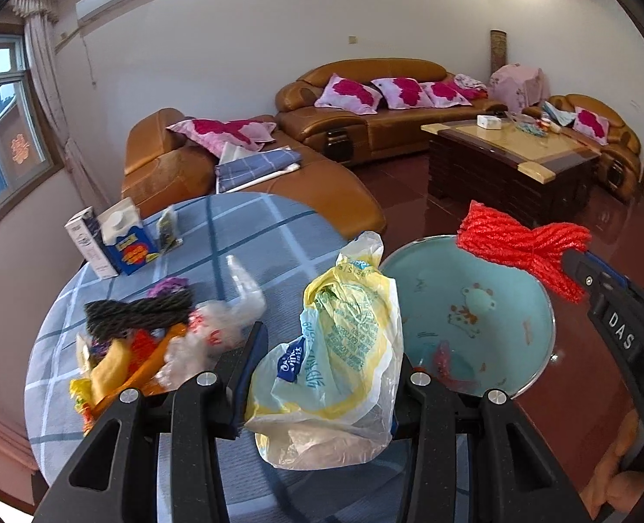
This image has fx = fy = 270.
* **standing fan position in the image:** Not found.
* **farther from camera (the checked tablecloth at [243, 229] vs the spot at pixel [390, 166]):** spot at pixel [390, 166]
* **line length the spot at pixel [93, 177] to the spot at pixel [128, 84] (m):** 0.93
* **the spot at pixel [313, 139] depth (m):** 1.67
